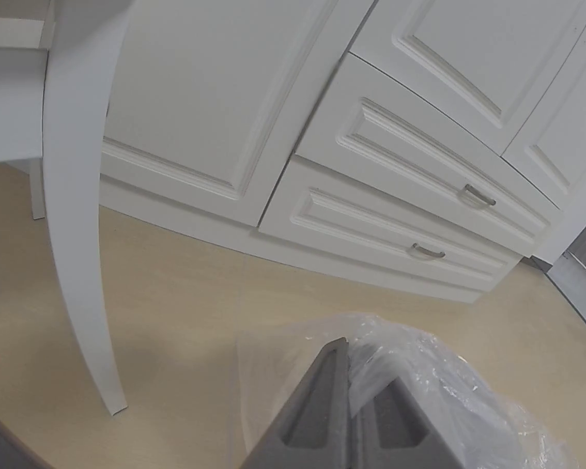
range to pixel (337, 120): 0.39 m
range to pixel (158, 92): 0.37 m
range to pixel (121, 284): 0.42 m
range to pixel (199, 420): 0.32 m
range to pixel (454, 176): 0.46 m
range to pixel (123, 47): 0.32 m
